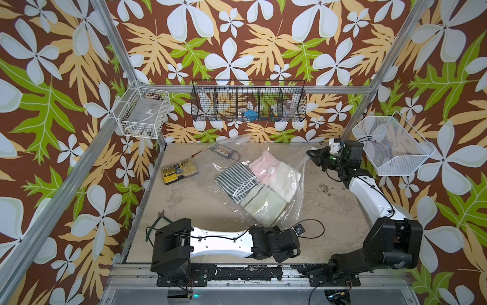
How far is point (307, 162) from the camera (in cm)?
82.1
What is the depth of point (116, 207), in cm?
80.6
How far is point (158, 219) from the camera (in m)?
0.907
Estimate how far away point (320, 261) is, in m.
0.800
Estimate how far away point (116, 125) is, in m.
0.757
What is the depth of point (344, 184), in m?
0.644
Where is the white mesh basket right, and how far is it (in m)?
(394, 148), 0.828 m
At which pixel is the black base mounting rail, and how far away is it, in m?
(230, 275), 0.765 m
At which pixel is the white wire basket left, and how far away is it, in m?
(139, 110), 0.890 m
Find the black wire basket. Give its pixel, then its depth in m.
(218, 101), 0.994 m
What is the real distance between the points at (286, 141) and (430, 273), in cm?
89.2
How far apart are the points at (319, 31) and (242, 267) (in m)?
1.035
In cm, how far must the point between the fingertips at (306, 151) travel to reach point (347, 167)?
20.5
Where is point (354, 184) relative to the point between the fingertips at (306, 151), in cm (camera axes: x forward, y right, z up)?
-24.6, 6.8, -11.9
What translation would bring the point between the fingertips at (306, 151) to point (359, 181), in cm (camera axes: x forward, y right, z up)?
-26.3, 7.5, -10.7
